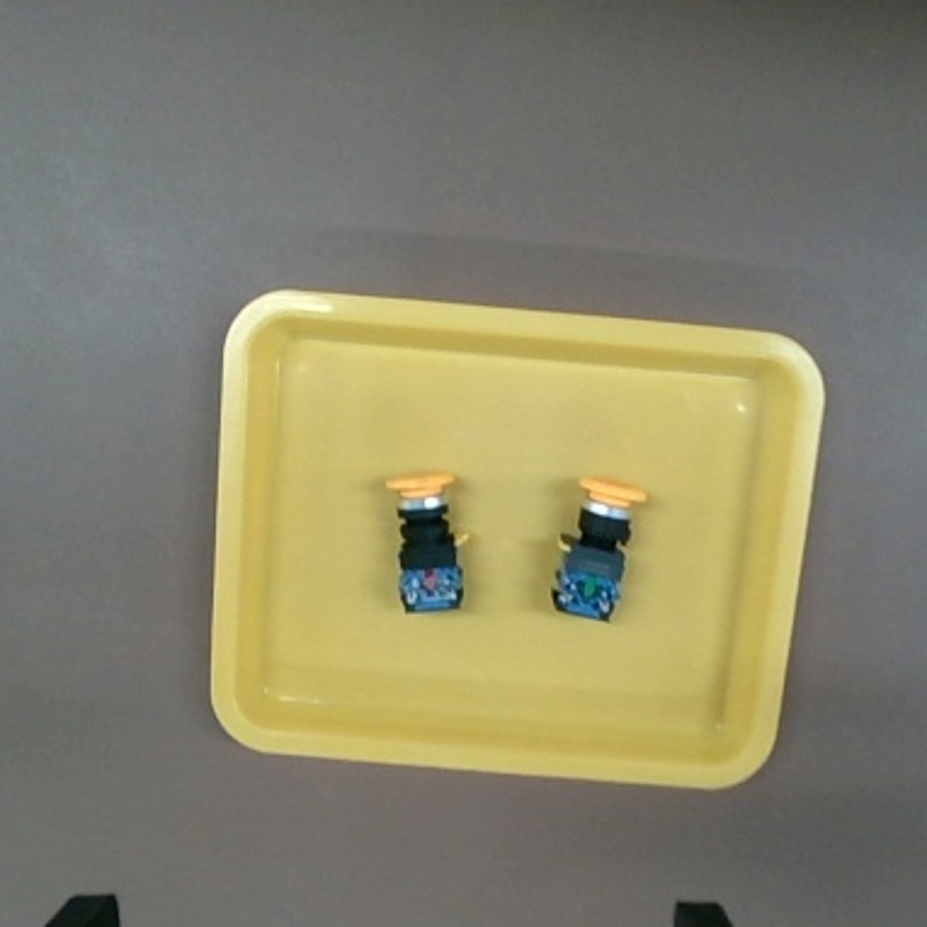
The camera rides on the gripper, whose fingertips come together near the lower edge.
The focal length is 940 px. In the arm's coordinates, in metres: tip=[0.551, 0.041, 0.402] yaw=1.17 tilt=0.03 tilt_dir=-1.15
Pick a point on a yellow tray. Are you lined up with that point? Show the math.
Yellow tray: at (353, 391)
Spot straight below the gripper: (457, 598)
Gap right in the image ~ -0.060 m
Gap up in the image ~ 0.117 m
Image right, in the arm's axes = (cos(yaw), sin(yaw)) = (cos(1.17), sin(1.17)) = (0.390, 0.921)
Image up, in the arm's axes = (-sin(yaw), cos(yaw)) = (-0.921, 0.390)
Move = gap right * image right + gap up * image up = -0.060 * (0.390, 0.921) + 0.117 * (-0.921, 0.390) = (-0.131, -0.010) m
Target = tip + move = (0.551, 0.041) + (-0.131, -0.010) = (0.420, 0.031) m
Length of the move = sqrt((-0.131)**2 + (-0.010)**2) = 0.131 m
Lined up (within 0.02 m)? 0.131 >= 0.02, so no
